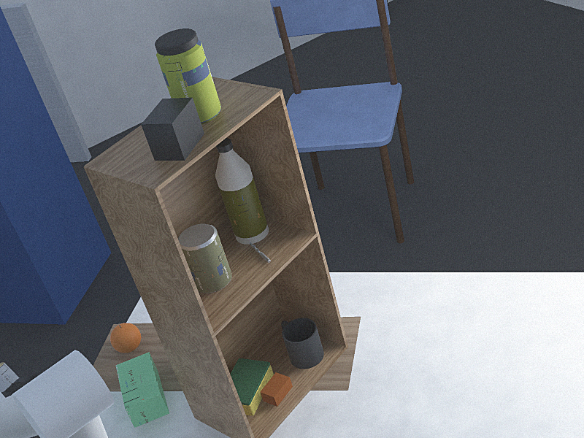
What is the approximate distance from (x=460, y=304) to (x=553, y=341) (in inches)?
8.72

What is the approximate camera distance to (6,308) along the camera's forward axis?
3171 mm

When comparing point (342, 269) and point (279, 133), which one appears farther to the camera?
point (342, 269)

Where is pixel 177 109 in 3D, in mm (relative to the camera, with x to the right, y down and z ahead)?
(-178, -169, 1283)

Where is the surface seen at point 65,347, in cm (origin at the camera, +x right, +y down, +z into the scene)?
(-83.3, 47.1, 303.9)

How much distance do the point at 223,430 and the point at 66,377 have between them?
648mm

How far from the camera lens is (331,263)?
3.08 meters

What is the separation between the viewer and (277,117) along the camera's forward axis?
1.45 metres

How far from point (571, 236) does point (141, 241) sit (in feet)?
6.46

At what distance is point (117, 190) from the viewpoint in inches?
51.85

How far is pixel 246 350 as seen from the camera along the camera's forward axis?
178.3 cm

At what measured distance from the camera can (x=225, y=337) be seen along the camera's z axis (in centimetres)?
171.9

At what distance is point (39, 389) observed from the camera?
3.410ft

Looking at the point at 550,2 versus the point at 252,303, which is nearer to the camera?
the point at 252,303

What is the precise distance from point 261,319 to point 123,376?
0.32m

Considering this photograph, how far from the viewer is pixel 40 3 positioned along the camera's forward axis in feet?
12.62

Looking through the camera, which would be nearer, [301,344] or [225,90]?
[225,90]
